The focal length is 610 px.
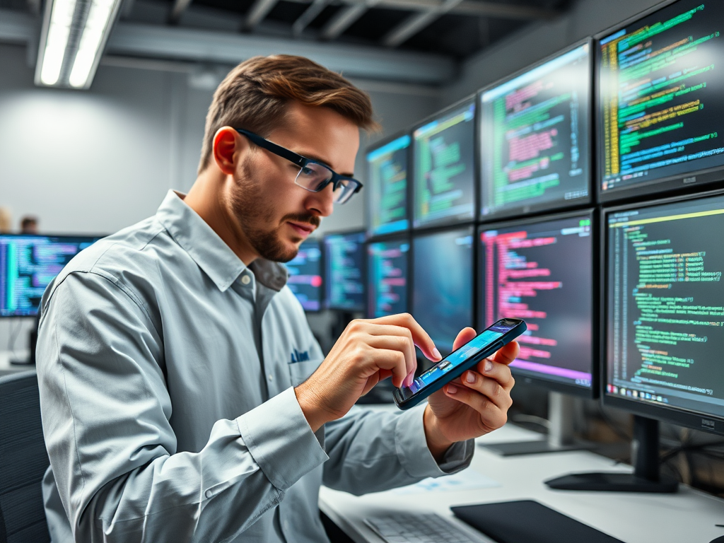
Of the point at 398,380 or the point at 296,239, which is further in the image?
the point at 296,239

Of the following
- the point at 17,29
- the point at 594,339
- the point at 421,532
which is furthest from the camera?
the point at 17,29

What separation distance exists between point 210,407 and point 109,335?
0.20 m

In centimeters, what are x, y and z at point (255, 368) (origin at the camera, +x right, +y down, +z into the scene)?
(-18, 16, 103)

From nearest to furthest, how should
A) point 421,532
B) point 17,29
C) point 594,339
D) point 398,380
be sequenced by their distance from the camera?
1. point 398,380
2. point 421,532
3. point 594,339
4. point 17,29

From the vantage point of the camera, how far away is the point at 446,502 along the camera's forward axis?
3.68ft

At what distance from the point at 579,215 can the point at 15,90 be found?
3796 mm

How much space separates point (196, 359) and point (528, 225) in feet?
2.60

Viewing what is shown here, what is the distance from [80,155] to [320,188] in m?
3.43

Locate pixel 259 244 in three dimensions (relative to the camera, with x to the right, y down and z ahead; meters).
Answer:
(-0.18, -0.05, 1.05)

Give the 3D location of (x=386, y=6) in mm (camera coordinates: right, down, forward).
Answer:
(129, -1406, 3234)

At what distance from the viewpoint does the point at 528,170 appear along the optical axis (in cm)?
138

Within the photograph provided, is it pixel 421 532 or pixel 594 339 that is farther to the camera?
pixel 594 339

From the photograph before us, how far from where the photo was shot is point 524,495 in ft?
3.77

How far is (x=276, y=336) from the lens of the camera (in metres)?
1.14

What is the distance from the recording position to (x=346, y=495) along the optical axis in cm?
118

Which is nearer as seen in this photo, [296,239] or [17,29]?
[296,239]

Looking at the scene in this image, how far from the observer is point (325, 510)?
44.4 inches

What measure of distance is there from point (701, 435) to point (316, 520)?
32.8 inches

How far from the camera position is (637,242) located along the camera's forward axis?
42.0 inches

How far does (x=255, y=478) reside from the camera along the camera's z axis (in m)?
0.75

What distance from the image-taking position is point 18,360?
2.69 meters

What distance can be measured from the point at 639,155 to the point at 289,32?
359 centimetres
